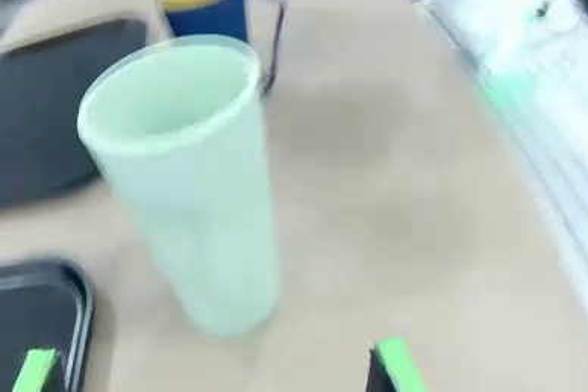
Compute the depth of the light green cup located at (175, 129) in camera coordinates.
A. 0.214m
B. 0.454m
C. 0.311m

C

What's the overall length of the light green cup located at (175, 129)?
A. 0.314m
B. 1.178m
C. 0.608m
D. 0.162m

D

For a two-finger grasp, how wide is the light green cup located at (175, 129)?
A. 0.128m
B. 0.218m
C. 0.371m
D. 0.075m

D

